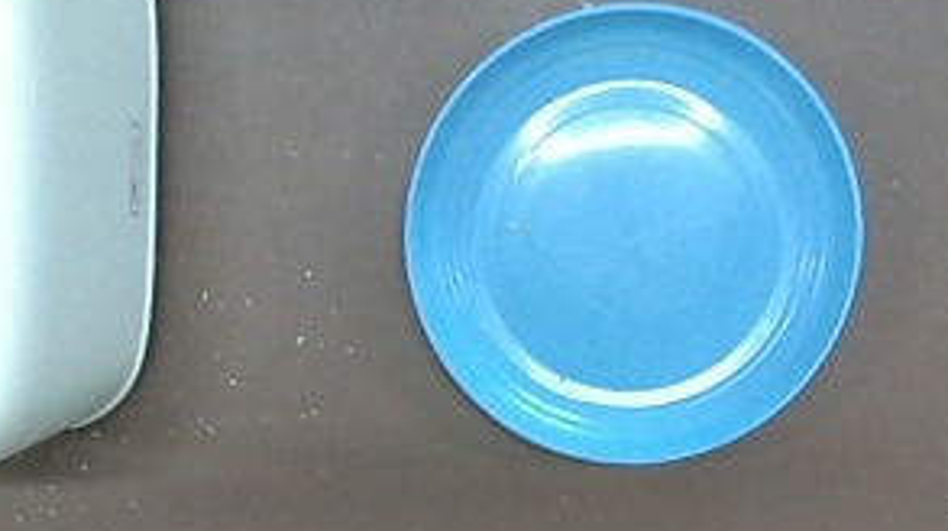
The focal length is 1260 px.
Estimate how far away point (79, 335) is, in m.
0.46
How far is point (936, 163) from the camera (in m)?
0.57
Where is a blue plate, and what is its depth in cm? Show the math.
Position in the image: (635, 199)
Endpoints: (634, 4), (634, 461)
Apparent size = 461 - 4 = 457 px
True size ~ 19.6 cm
Depth = focal length * true size / apparent size = 1260 * 19.6 / 457 = 54.0 cm
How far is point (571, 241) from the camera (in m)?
0.56
